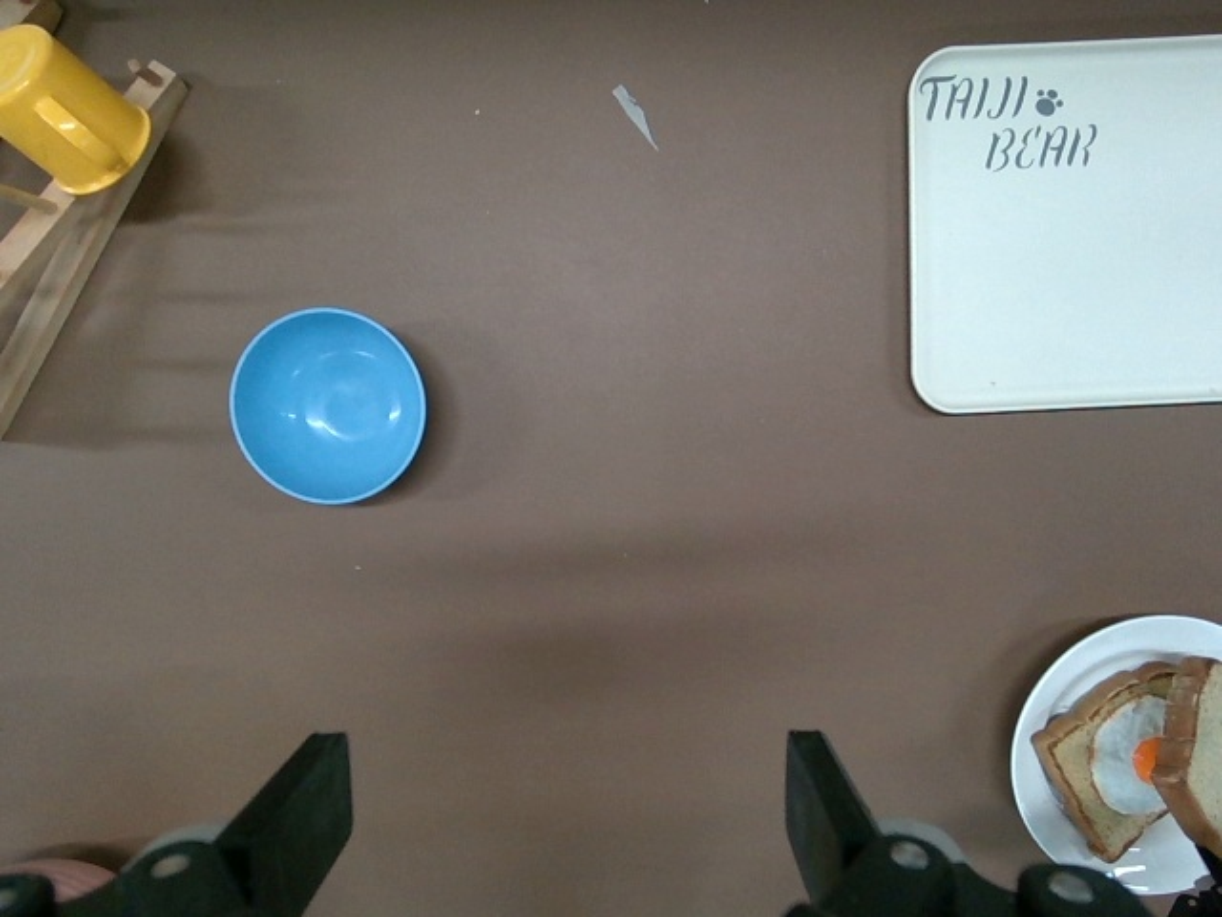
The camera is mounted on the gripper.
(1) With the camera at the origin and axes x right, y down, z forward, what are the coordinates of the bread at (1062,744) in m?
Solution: (0.333, 0.207, 0.547)
